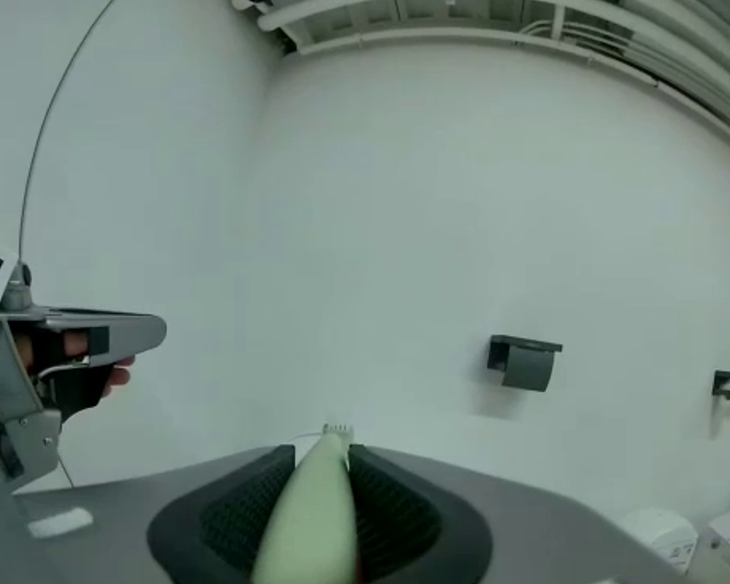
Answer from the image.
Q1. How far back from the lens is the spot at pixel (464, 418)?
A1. Approximately 25.1 inches.

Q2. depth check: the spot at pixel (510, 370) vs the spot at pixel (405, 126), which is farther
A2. My answer is the spot at pixel (405, 126).

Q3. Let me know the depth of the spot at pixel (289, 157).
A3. I'd say 37.5 inches.

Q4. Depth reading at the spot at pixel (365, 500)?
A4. I'd say 3.1 inches.

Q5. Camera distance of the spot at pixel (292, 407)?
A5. About 29.2 inches.

